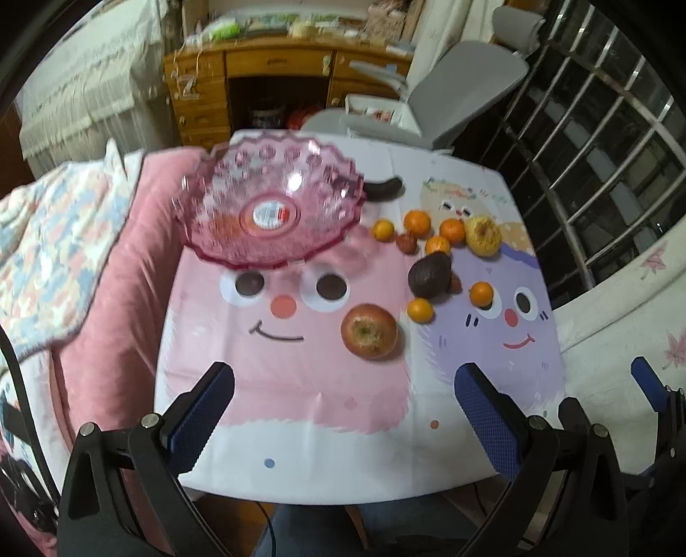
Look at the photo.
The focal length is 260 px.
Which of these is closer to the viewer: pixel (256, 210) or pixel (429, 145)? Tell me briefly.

Of pixel (256, 210) and pixel (429, 145), the lower depth value goes to pixel (256, 210).

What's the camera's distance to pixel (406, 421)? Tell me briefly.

Pixel (406, 421) appears at a camera distance of 0.302 m.

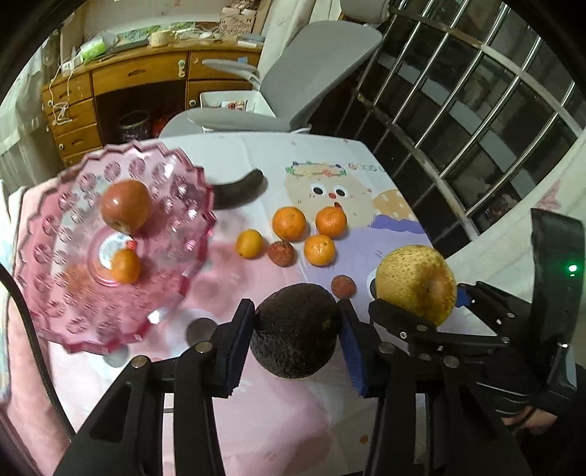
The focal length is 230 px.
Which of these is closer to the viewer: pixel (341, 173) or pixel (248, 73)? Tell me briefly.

Of pixel (341, 173) and pixel (248, 73), the lower depth value goes to pixel (341, 173).

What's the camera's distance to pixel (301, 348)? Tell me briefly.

Pixel (301, 348) appears at a camera distance of 0.093 m.

